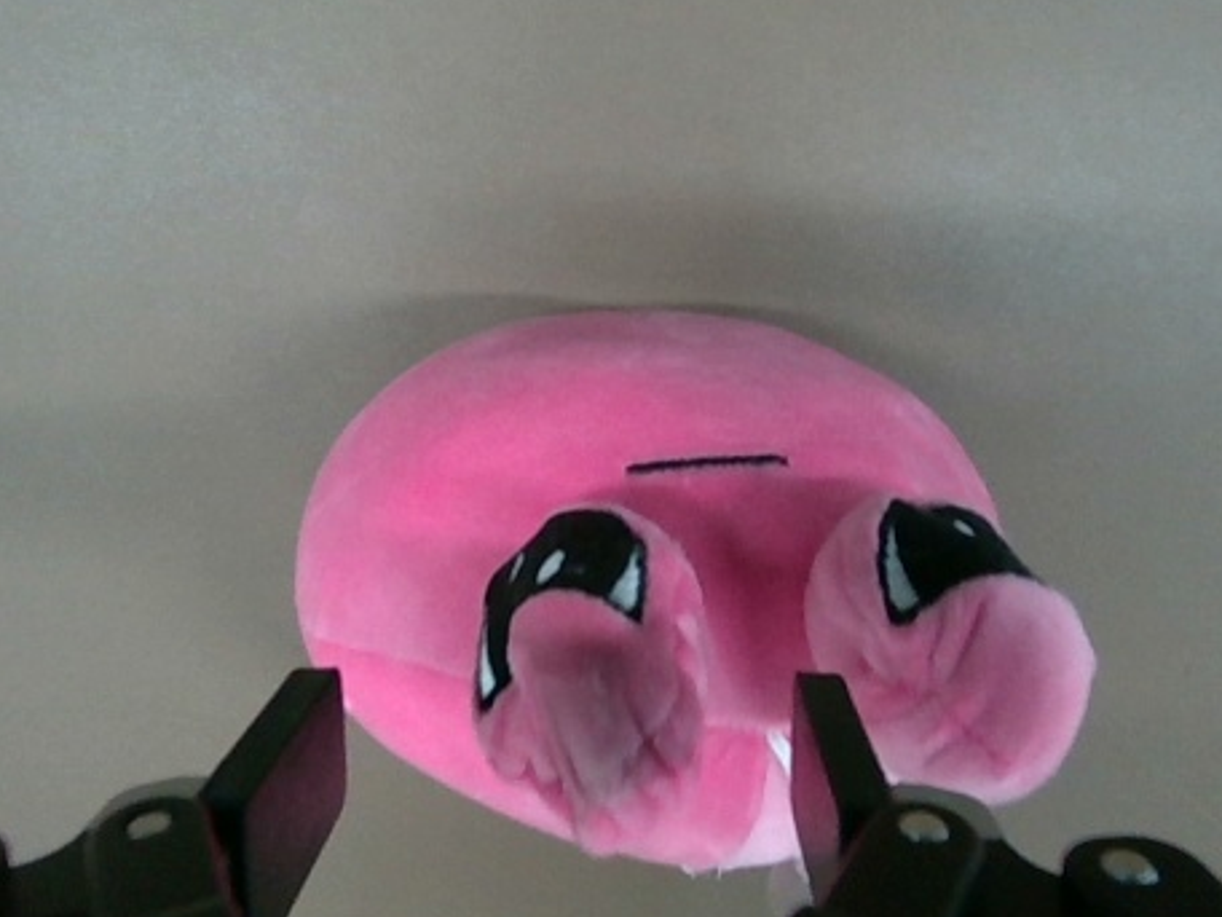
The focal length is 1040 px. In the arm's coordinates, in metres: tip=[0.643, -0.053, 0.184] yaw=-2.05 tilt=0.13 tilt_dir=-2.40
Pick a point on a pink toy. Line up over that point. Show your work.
Pink toy: at (588, 534)
Where the gripper would land: (560, 718)
Offset right in the image: about 0.007 m
Offset up in the image: about 0.026 m
Image right, in the arm's axes = (cos(yaw), sin(yaw)) = (cos(-2.05), sin(-2.05)) = (-0.461, -0.887)
Image up, in the arm's axes = (-sin(yaw), cos(yaw)) = (0.887, -0.461)
Move = offset right * image right + offset up * image up = 0.007 * (-0.461, -0.887) + 0.026 * (0.887, -0.461) = (0.020, -0.018) m
Target = tip + move = (0.643, -0.053) + (0.020, -0.018) = (0.663, -0.071) m
Distance to move = sqrt(0.020^2 + (-0.018)^2) = 0.027 m
Lined up already (within 0.02 m)? 0.027 >= 0.02, so no
